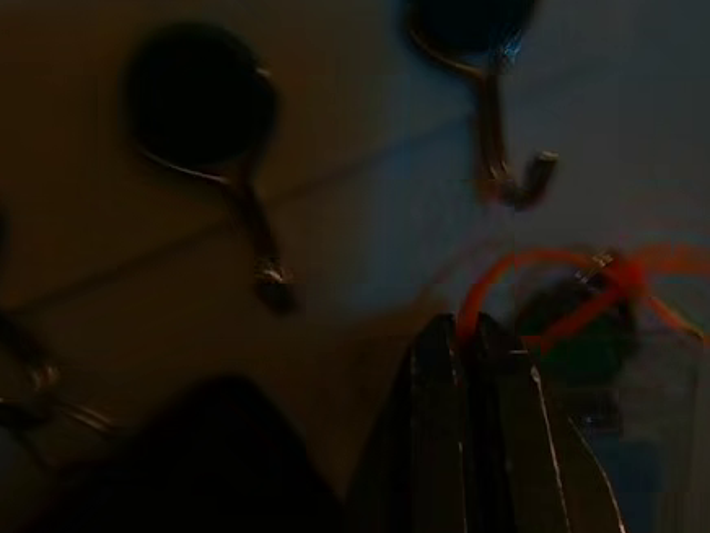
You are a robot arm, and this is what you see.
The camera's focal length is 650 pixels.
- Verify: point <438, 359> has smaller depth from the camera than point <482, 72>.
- Yep.
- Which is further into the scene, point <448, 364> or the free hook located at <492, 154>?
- The free hook located at <492, 154>.
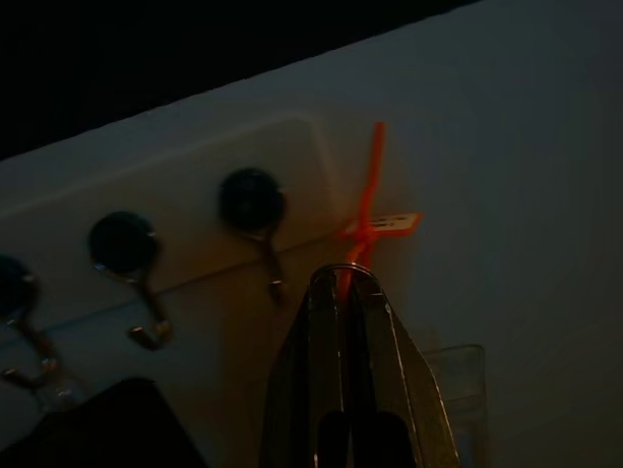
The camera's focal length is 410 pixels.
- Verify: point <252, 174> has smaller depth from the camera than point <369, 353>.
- Nope.
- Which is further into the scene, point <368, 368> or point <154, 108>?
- Point <154, 108>.
